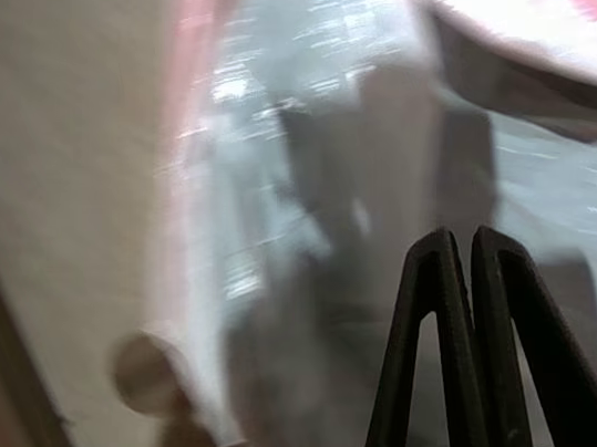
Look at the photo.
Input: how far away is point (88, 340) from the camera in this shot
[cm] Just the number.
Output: 54
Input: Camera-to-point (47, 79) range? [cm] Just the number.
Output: 53
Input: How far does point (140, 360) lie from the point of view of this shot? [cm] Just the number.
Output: 53
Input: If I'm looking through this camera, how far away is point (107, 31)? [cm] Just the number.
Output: 51
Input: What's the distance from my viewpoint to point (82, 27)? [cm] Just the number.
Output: 52
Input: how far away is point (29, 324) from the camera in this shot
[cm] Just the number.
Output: 56
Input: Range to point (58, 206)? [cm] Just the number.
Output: 54
